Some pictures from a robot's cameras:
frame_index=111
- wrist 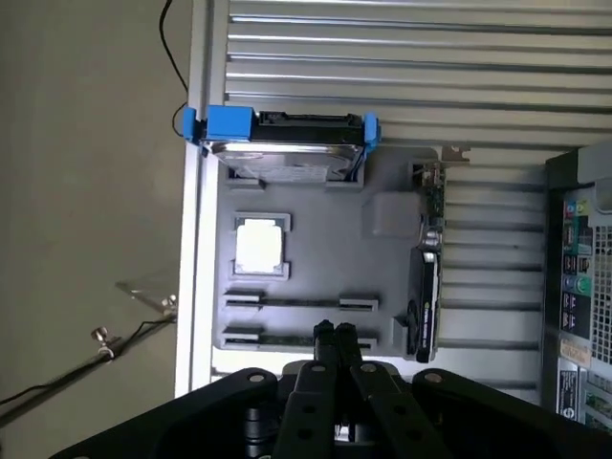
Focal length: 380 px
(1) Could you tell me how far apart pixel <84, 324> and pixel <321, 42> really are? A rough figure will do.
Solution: About 1.26 m.
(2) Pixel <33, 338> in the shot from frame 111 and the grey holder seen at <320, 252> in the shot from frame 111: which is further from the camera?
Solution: Pixel <33, 338> in the shot from frame 111 is farther.
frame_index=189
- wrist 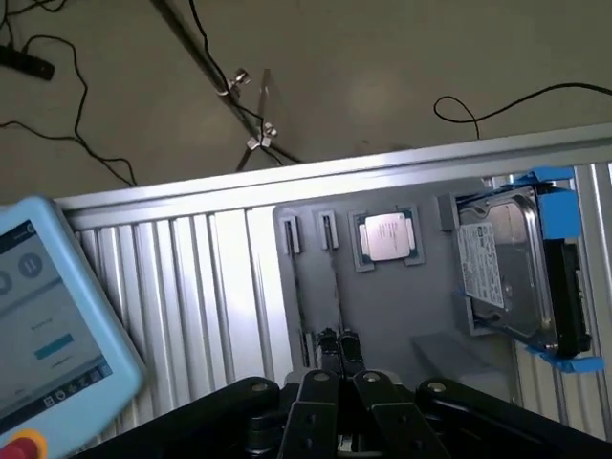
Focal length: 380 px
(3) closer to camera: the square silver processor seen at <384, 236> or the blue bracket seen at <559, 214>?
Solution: The blue bracket is in front.
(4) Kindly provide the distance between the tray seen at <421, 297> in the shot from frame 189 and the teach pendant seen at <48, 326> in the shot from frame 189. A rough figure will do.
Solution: About 0.35 m.
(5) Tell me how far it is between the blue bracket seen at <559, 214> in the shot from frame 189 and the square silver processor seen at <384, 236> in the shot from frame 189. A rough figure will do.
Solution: Close to 0.16 m.
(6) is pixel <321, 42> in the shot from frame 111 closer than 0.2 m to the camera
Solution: no
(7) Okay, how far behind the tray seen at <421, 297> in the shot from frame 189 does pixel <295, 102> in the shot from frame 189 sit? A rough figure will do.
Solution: Around 0.89 m, I think.
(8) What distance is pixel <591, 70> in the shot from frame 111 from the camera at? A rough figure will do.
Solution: Pixel <591, 70> in the shot from frame 111 sits about 0.37 m away.
